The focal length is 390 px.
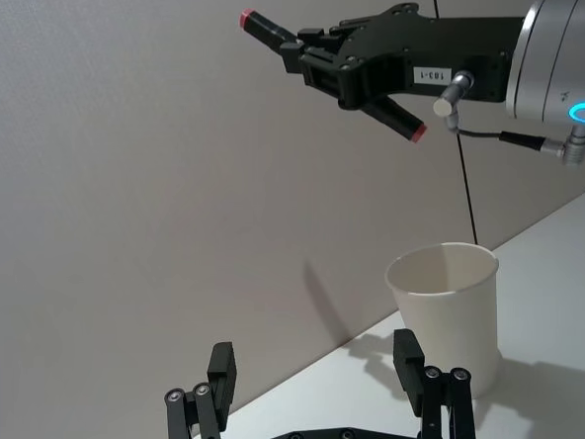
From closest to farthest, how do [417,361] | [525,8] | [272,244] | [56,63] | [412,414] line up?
[417,361] < [56,63] < [412,414] < [272,244] < [525,8]

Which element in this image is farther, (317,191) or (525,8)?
(525,8)

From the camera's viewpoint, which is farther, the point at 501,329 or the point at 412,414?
the point at 501,329

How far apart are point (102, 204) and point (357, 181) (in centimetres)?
24.5

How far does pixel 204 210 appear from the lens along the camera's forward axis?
346mm

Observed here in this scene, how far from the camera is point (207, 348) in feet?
1.191

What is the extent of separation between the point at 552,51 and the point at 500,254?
400 mm

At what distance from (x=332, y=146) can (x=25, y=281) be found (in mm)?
288

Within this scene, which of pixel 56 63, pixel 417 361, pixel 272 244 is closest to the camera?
pixel 417 361

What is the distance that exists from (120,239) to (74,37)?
0.511ft

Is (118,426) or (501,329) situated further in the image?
(501,329)

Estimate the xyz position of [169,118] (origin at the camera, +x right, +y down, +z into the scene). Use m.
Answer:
(-0.102, -0.084, 0.324)

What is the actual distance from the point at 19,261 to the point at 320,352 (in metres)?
0.291

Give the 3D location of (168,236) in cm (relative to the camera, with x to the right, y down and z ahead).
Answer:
(-10.6, 1.5, 33.5)

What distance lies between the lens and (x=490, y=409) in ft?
0.994

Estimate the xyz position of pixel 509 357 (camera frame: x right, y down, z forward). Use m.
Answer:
(0.197, 0.125, 0.346)

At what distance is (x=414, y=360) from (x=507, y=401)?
20.7 cm

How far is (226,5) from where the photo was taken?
1.089 feet

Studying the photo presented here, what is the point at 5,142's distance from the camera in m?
0.277

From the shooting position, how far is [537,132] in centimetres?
54.2

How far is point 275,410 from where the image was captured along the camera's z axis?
37.0 cm

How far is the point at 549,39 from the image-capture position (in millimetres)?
168

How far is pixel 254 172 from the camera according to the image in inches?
14.26
